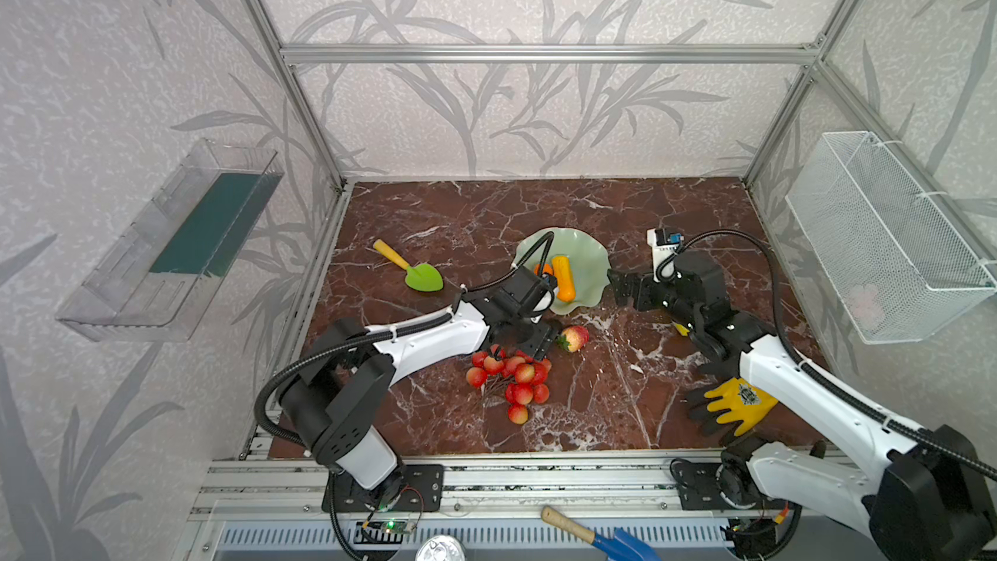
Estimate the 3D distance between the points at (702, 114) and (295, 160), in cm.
103.9
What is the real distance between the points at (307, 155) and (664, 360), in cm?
99.9
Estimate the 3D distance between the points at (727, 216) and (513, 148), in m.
0.608
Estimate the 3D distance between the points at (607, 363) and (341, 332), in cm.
59.5
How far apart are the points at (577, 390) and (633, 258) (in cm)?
36.0
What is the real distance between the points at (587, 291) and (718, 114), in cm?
57.9
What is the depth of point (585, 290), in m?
0.999
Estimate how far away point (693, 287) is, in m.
0.610
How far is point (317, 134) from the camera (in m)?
1.111
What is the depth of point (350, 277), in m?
1.035
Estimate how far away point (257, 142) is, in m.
0.920
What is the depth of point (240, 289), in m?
0.868
